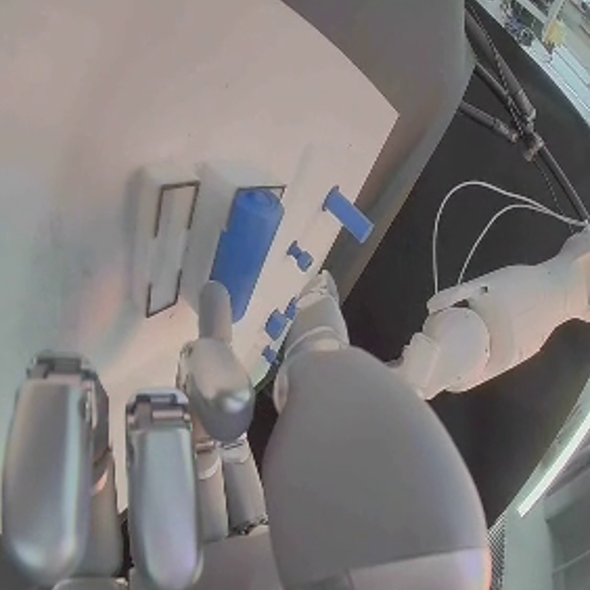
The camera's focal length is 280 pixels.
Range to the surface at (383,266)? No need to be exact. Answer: 72 centimeters
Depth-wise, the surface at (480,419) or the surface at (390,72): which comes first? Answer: The surface at (390,72)
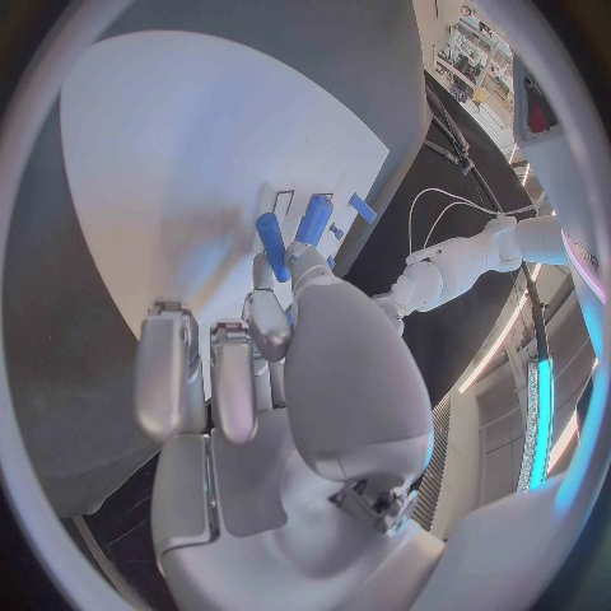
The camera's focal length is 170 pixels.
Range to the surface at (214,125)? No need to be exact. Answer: 6 centimeters
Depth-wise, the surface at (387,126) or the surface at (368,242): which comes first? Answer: The surface at (387,126)
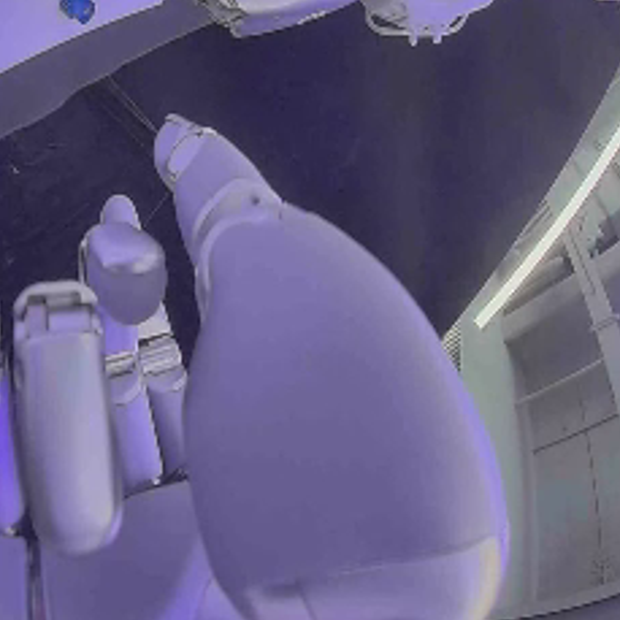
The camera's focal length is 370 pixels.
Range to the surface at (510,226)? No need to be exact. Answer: 95 centimeters
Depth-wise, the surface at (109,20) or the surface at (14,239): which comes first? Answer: The surface at (109,20)
